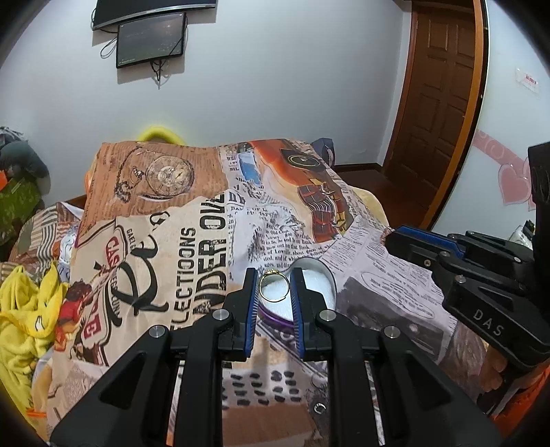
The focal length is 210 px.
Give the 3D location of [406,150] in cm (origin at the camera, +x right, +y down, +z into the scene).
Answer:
(124.8, -68.2, 166.2)

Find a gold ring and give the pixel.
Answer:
[269,274]

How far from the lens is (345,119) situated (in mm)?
1572

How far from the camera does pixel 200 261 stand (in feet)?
0.896

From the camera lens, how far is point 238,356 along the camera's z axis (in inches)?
2.59

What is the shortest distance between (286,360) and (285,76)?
148.3 centimetres

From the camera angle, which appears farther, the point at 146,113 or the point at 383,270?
the point at 146,113

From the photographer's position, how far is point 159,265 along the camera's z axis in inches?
9.62

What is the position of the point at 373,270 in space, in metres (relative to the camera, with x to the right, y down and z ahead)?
(0.149, 0.074, 0.291)

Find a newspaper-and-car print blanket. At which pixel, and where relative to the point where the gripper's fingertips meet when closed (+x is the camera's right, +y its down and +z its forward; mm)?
(193, 248), offset (-118, 3, 154)

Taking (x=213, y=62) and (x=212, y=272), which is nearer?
(x=212, y=272)

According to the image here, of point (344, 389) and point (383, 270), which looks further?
point (383, 270)

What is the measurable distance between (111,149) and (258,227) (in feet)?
1.622

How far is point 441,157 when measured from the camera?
131.7 cm

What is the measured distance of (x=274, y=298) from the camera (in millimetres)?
233

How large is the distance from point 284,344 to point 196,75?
132.6cm

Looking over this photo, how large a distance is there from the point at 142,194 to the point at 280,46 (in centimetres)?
126.4

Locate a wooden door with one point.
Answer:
(443, 103)

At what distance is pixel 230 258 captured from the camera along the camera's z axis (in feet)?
0.887

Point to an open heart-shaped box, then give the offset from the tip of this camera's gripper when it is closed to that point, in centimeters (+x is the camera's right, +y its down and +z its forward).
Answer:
(275, 318), offset (0.0, 6.9, 8.0)

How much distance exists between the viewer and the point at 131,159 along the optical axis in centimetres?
44.4
